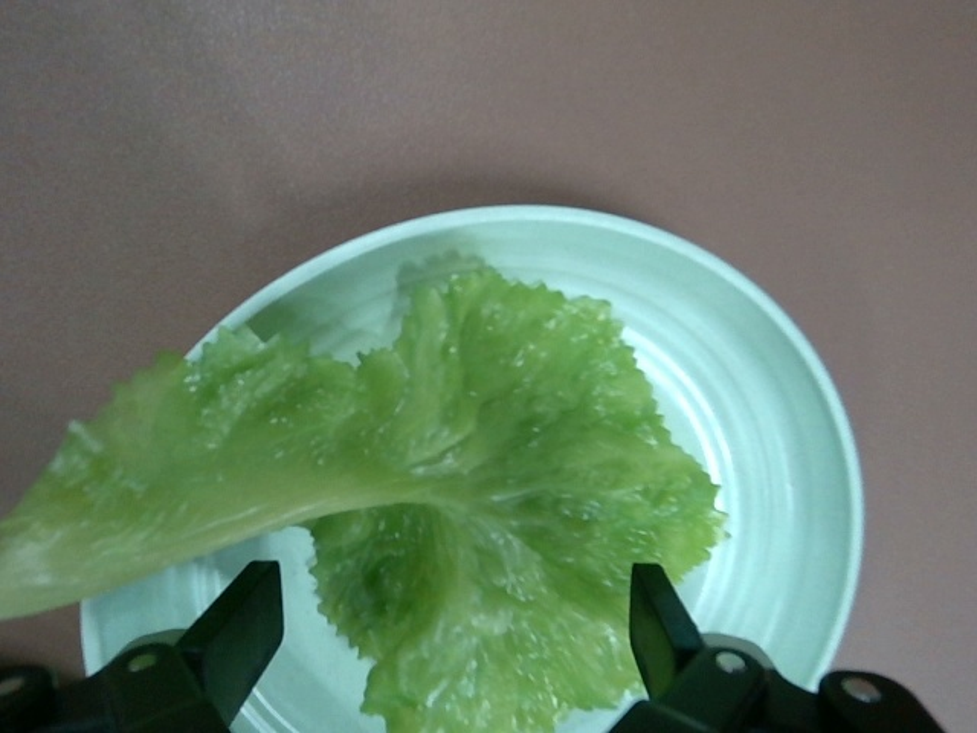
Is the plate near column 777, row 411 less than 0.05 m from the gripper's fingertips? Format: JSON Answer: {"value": false}
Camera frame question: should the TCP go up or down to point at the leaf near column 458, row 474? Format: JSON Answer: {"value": "up"}
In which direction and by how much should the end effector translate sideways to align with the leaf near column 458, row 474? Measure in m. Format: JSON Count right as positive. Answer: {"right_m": 0.002}
